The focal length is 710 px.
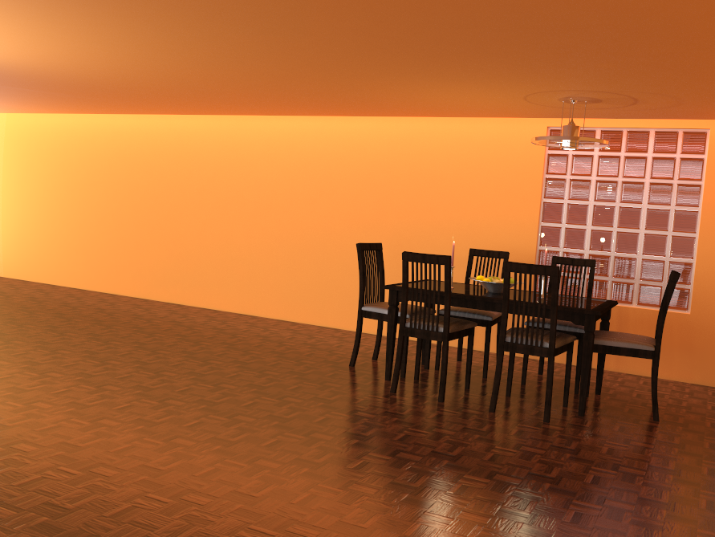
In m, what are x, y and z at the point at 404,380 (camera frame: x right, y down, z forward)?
(0.28, 0.68, 4.30)

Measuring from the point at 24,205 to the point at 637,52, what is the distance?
6.78 metres

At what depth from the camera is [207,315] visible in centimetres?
628

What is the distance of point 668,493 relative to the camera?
273cm

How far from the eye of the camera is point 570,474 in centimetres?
287

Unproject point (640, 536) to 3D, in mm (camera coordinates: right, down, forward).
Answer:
(938, 887, 2326)

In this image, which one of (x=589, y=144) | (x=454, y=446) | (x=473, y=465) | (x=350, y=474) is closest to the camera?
(x=350, y=474)

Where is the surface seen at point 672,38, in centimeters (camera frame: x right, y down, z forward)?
(115, -84, 258)

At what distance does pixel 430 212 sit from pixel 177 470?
11.2 feet

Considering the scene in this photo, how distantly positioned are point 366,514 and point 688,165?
3.59 meters

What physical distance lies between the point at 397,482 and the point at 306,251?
3650 millimetres

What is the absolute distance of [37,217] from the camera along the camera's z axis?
7.64 m

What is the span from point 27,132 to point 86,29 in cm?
504

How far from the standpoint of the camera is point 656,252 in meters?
4.87

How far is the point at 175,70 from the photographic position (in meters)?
4.03

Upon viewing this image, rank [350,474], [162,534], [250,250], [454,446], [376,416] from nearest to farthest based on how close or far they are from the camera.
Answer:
[162,534]
[350,474]
[454,446]
[376,416]
[250,250]

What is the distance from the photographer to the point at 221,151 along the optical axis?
6.51m

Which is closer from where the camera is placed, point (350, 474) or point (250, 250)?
point (350, 474)

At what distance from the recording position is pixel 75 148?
24.1 feet

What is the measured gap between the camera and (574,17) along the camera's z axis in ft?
7.91

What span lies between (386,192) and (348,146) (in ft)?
1.70

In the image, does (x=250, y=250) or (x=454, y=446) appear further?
(x=250, y=250)

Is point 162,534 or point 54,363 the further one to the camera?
point 54,363
